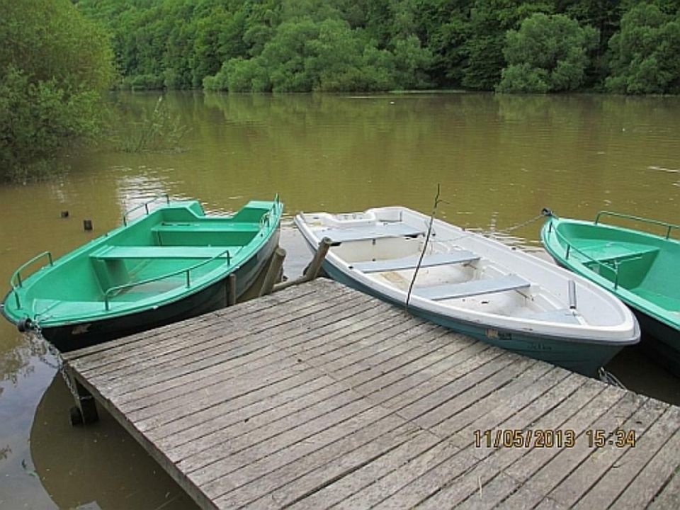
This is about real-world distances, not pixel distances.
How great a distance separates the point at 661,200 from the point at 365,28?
48.2 metres

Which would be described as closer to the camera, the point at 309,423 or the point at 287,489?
the point at 287,489

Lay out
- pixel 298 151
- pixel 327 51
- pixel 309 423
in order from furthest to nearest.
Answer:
pixel 327 51, pixel 298 151, pixel 309 423

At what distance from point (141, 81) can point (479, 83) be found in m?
38.9

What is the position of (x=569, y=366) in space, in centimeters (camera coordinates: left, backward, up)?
(-165, -435, -81)

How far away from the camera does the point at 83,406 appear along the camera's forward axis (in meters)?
4.41

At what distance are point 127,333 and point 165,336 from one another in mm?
336

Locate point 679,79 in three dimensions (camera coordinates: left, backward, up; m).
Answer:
(-20.66, -36.62, 10.66)

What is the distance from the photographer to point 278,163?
1555 centimetres

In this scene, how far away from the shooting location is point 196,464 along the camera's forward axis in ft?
10.6

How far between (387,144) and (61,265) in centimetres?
1426

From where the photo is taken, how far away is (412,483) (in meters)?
3.09

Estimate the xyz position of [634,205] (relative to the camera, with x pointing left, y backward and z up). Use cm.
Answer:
(-537, -1098, 91)

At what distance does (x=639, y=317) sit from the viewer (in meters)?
4.78

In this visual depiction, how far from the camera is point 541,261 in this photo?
17.5 feet

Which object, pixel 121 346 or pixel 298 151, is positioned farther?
pixel 298 151

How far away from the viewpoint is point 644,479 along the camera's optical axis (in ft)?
10.2

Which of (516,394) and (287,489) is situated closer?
(287,489)

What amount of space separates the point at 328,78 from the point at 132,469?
45.1m

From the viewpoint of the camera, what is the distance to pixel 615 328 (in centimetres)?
403

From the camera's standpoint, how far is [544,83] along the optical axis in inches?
1570

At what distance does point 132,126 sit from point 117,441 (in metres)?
18.0

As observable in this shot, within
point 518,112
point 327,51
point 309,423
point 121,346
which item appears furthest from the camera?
point 327,51
